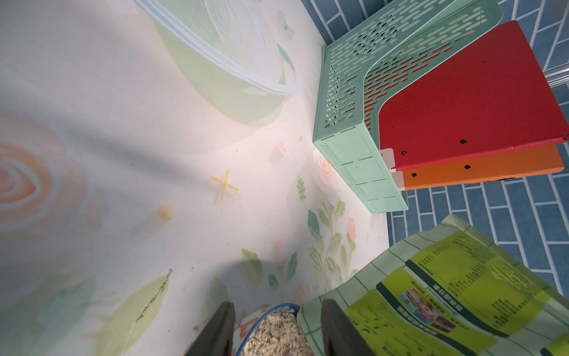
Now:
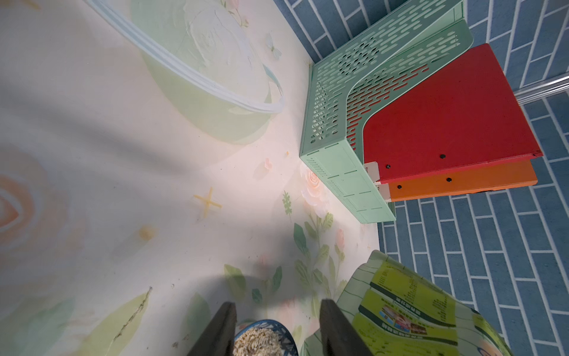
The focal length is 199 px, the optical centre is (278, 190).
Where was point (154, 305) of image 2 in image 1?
[175, 288]
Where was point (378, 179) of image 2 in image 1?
[393, 166]
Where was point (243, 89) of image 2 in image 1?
[257, 68]
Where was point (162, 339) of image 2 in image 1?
[183, 322]
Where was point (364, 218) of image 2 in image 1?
[375, 207]
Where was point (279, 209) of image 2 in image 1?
[293, 194]
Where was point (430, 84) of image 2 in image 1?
[451, 66]
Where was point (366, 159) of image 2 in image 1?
[382, 145]
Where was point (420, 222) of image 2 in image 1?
[431, 212]
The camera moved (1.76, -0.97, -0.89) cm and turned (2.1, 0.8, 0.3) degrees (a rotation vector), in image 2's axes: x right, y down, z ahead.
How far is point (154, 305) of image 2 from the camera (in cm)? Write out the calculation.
Match in image 1: (175, 288)
Lens distortion: small, but non-square pixels can throw off triangulation
Estimated depth ≈ 16.3 cm
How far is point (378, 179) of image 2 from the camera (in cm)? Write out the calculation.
Match in image 1: (393, 166)
Lens distortion: small
Corrected for the turn = (393, 166) rotated by (-2.1, -0.8, -0.3) degrees = (389, 173)
Parallax in x = 389 - 378 = 11 px
Pixels from centre = 389 - 278 = 111 px
Depth = (focal length * move right - pixels from centre * move ahead) / parallax = (199 * 1.76 - 111 * (-0.89)) / 11 = (350.24 - (-98.79)) / 11 = 449.03 / 11 = 40.8 cm
